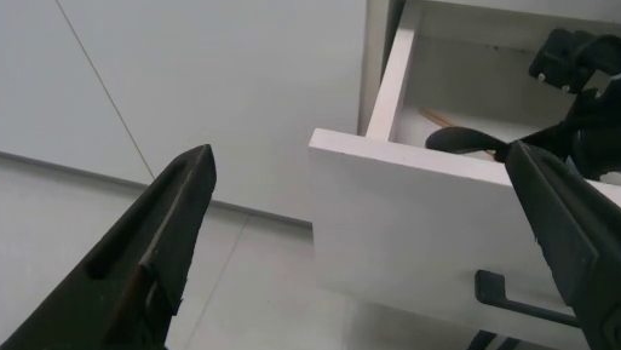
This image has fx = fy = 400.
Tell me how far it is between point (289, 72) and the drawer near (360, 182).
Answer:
I get 27.6 cm.
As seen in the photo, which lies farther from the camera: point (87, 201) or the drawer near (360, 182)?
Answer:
point (87, 201)
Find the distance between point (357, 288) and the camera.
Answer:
Maybe 40.9 cm.
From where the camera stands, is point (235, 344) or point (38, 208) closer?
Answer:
It's point (235, 344).
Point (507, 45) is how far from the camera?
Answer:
It's 63.1 cm away.
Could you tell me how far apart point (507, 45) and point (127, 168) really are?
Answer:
Approximately 73.7 cm.
